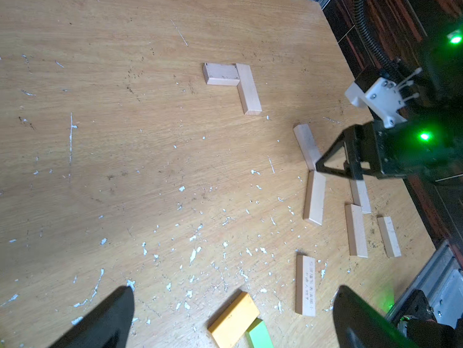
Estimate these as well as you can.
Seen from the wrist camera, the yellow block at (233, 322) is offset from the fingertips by 0.005m right.
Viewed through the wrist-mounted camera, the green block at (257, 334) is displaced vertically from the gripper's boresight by 0.188m down.
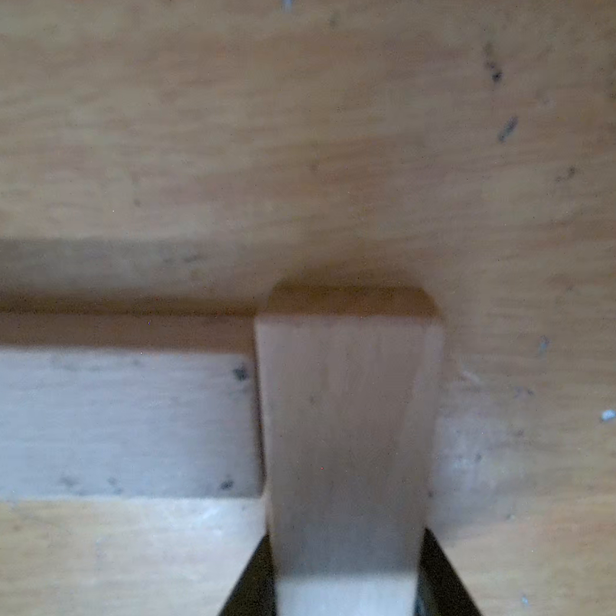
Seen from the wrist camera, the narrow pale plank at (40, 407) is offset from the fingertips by 0.049m left.
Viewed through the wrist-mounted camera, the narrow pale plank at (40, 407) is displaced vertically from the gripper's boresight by 0.048m up.
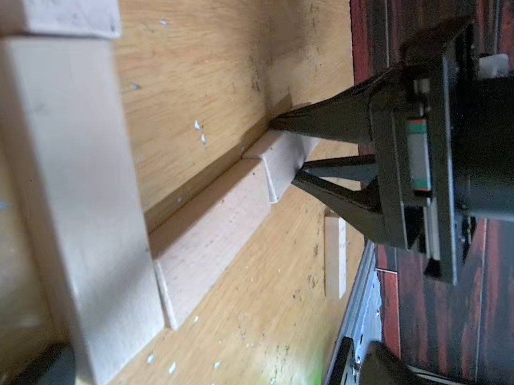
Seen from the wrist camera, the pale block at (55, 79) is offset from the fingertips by 0.038m left.
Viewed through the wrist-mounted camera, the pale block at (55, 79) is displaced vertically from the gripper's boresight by 0.069m up.
